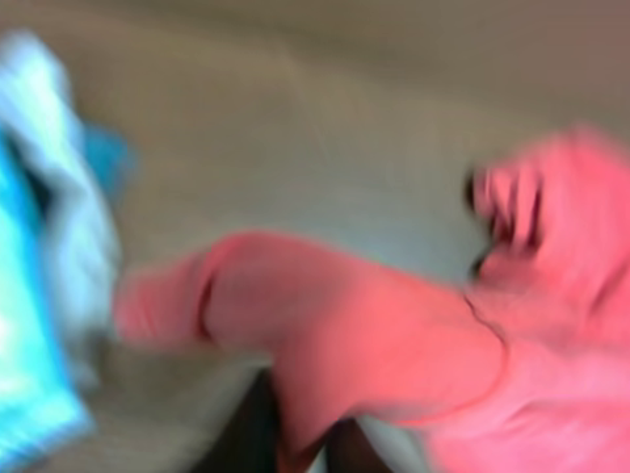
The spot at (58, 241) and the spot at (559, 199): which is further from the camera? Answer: spot at (559, 199)
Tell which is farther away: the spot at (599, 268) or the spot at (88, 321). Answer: spot at (599, 268)
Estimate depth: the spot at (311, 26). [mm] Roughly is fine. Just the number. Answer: 448
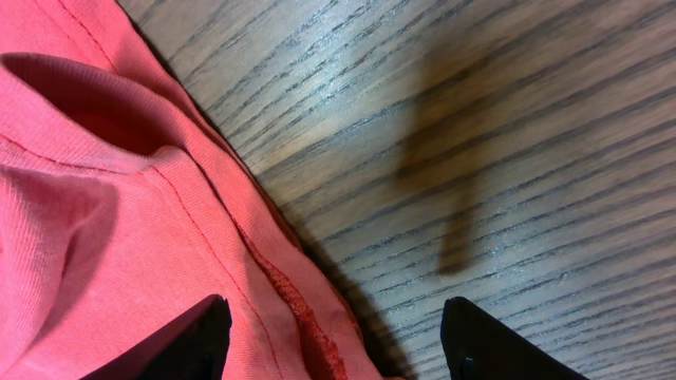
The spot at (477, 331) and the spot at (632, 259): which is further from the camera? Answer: spot at (632, 259)
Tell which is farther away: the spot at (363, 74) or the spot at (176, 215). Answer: spot at (176, 215)
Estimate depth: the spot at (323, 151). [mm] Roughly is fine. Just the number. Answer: 100
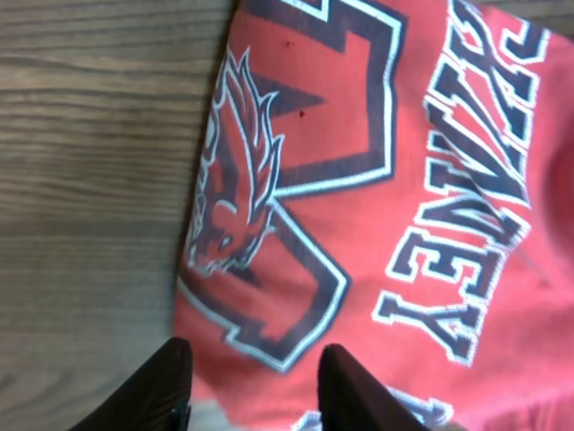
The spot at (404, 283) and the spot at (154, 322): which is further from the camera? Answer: spot at (154, 322)
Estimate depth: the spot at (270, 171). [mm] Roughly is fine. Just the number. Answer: 144
